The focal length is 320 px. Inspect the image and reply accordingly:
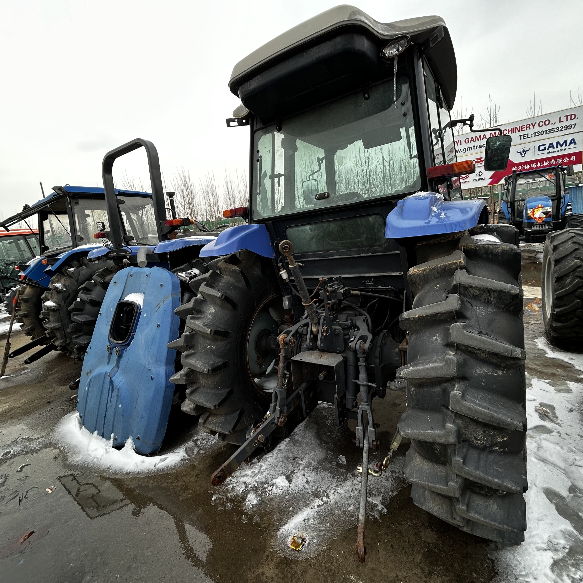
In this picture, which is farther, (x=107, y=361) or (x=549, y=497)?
(x=107, y=361)

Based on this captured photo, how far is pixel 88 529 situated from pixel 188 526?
0.61 m

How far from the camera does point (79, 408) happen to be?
288 cm

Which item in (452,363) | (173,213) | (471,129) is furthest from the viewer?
(173,213)

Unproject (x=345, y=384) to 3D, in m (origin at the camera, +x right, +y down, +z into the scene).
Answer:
(0.32, 0.55, 1.93)

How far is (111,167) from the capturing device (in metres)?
3.53

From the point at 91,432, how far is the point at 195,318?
5.32ft

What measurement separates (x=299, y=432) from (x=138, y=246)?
372 cm

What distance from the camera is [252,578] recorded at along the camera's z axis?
4.88 ft

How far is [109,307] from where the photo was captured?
9.89ft

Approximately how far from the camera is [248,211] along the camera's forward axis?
8.49 feet

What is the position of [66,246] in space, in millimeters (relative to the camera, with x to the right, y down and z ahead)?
(-3950, -785, 5688)

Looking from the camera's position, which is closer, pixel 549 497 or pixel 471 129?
pixel 549 497

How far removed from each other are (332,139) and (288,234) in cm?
72

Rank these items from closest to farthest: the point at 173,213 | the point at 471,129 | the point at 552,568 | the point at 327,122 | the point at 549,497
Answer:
the point at 552,568 → the point at 549,497 → the point at 327,122 → the point at 471,129 → the point at 173,213

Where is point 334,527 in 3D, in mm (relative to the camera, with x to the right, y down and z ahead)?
(224, 1217, 1673)

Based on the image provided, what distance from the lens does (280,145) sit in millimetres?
2377

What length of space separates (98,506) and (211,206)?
2200 cm

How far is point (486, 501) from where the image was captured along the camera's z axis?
3.76ft

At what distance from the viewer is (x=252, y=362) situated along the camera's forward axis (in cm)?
243

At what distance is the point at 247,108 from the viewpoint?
2234mm

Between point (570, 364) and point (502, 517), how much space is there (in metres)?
2.95

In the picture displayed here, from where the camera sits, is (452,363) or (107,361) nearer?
(452,363)
